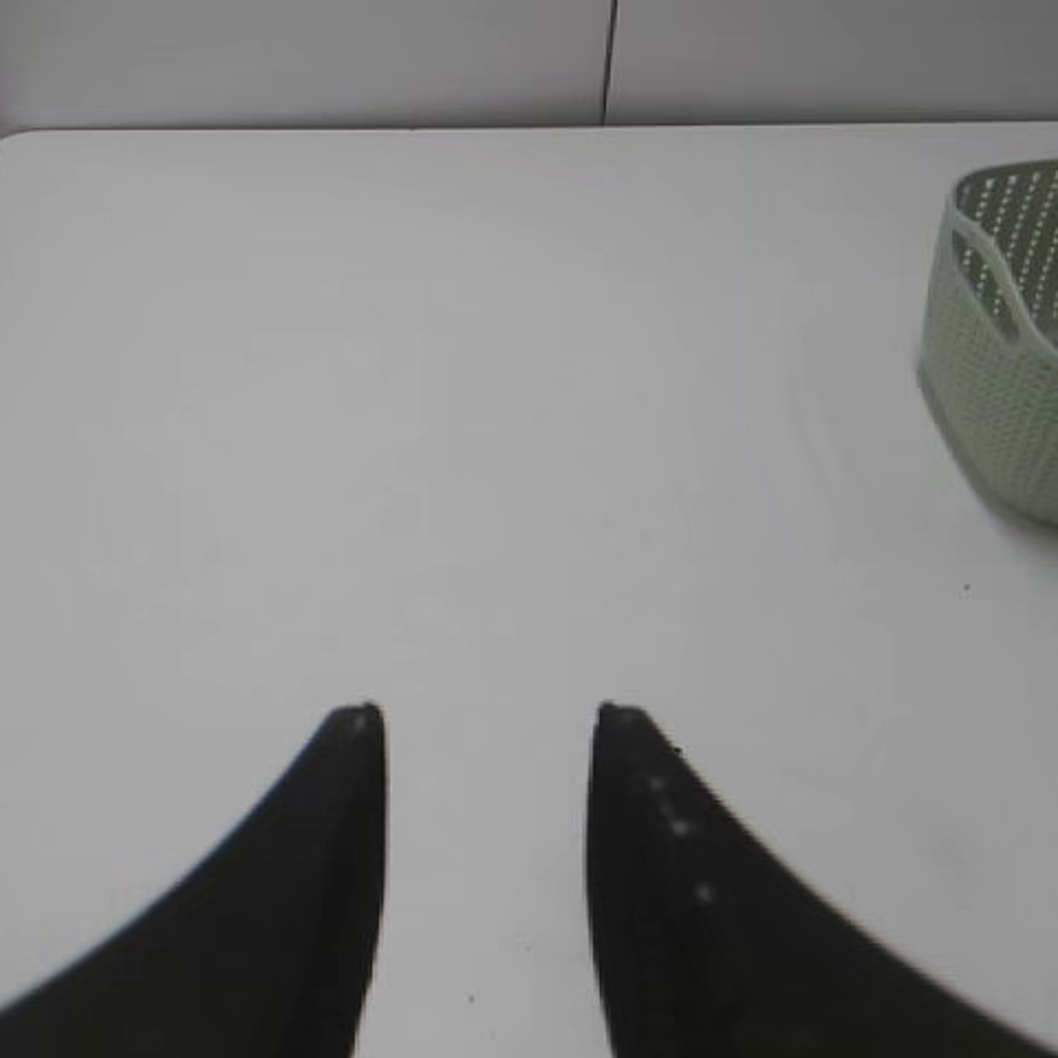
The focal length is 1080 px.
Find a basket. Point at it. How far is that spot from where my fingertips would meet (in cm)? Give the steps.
Where the fingertips would meet: at (487, 813), depth ≈ 12.0 cm
Basket: at (1039, 375), depth ≈ 37.4 cm
Ahead = object depth - fingertip depth = 37.4 - 12.0 = 25.4 cm
Right of the fingertips ≈ 19.5 cm
Down from the fingertips ≈ -7.5 cm
Distance = sqrt(ahead^2 + right^2 + down^2) = sqrt(25.4^2 + 19.5^2 + (-7.5)^2) = 32.9 cm
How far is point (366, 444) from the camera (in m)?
0.462
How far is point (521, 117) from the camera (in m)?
0.642
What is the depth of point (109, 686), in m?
0.385
